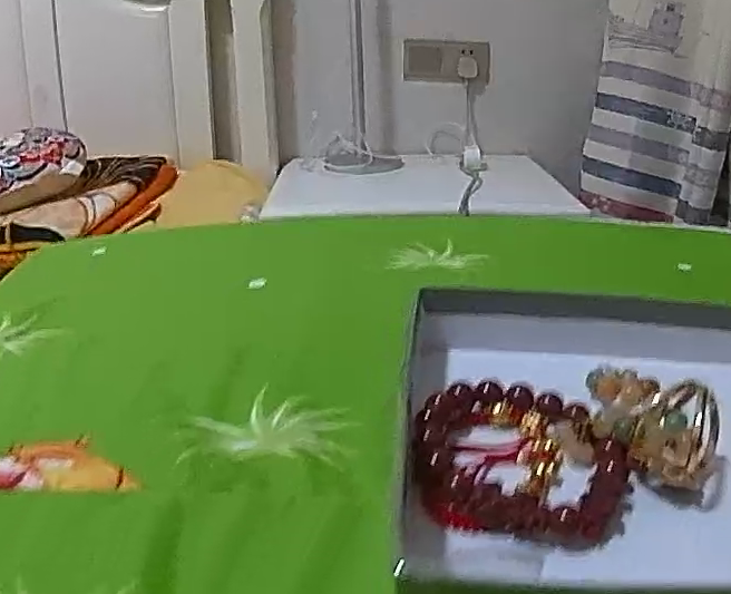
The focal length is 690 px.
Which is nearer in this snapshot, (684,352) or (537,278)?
(684,352)

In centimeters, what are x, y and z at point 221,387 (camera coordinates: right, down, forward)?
(-6.2, 3.8, 29.0)

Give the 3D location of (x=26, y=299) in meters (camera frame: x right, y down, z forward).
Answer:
(-0.213, -0.007, 0.401)

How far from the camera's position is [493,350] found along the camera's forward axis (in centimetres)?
30.7

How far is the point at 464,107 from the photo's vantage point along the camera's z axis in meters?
1.402

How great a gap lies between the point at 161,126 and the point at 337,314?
3.803 feet

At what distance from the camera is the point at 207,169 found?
4.288 ft

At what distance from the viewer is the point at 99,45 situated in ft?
4.255

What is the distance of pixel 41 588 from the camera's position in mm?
185

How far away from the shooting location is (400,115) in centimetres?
141.0

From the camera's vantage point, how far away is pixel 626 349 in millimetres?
300

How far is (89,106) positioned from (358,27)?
1.881ft

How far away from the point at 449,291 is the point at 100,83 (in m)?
1.270

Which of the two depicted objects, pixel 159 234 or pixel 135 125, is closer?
pixel 159 234

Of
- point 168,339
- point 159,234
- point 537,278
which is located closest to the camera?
point 168,339

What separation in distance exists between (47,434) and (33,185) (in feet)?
2.847

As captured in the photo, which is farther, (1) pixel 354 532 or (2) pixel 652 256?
(2) pixel 652 256

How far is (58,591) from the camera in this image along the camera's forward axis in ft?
0.603

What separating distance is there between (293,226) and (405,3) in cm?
100.3

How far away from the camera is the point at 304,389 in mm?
287

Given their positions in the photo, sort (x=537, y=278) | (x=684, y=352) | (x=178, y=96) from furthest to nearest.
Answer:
(x=178, y=96) > (x=537, y=278) > (x=684, y=352)

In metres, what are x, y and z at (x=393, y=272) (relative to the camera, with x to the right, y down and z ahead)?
(0.017, -0.015, 0.408)

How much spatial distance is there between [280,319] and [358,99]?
3.669 feet
